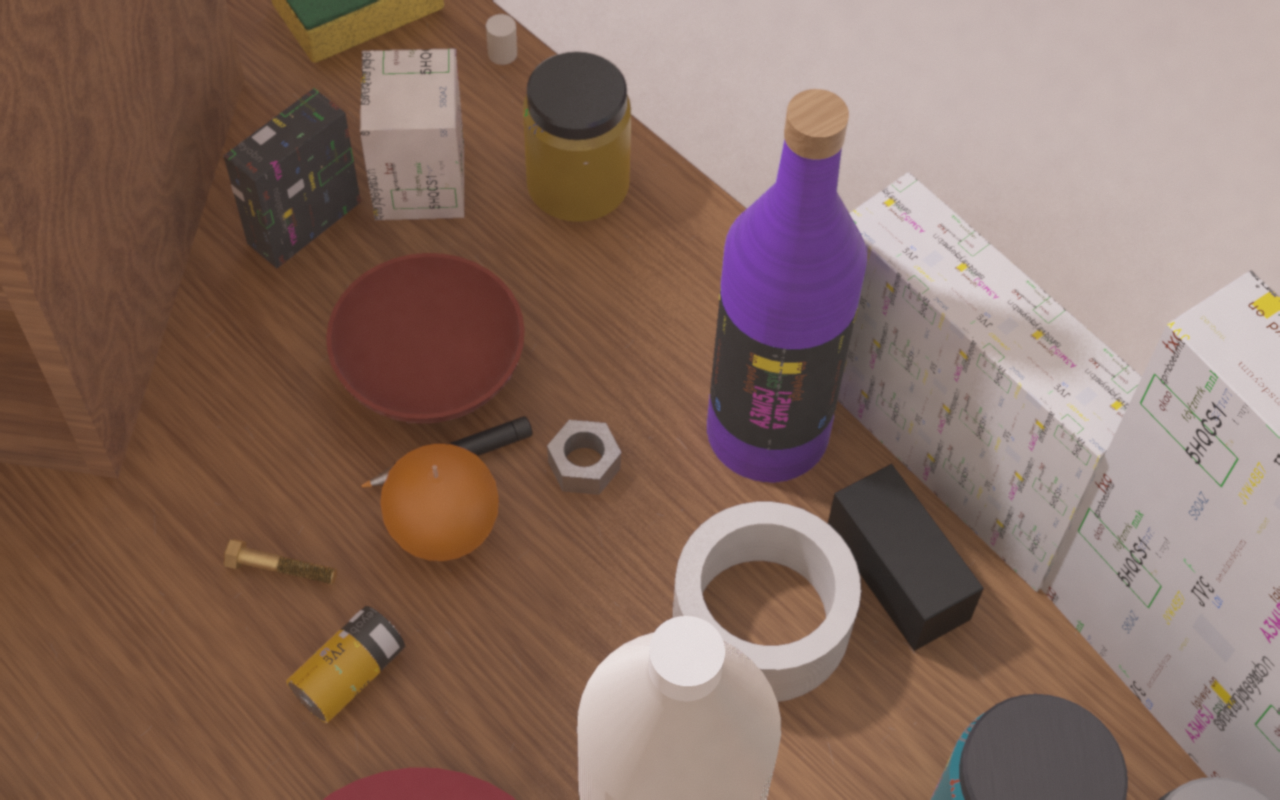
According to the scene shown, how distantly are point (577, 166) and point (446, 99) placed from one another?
0.091 m

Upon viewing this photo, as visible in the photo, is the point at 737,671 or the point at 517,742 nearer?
the point at 737,671

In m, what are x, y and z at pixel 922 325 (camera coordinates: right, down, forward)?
(0.156, -0.041, 1.031)

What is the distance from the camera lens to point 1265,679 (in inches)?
37.09

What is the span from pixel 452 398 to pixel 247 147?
198mm

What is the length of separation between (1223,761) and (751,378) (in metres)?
0.331

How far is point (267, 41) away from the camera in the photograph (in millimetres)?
1310

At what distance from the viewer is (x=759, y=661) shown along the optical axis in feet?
3.359

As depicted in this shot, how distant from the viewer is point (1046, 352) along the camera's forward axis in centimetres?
99.5

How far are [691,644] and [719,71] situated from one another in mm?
1497

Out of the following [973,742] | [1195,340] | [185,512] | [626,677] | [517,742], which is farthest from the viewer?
[185,512]

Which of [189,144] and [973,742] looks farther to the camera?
[189,144]

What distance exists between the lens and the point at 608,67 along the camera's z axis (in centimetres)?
117.4

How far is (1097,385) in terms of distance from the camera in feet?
3.232

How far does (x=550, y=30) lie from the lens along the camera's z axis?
7.178ft

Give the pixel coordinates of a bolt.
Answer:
[275,563]

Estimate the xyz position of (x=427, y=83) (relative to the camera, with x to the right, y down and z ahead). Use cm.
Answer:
(-13.3, -19.8, 117.2)

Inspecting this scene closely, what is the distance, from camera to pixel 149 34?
108.5 cm
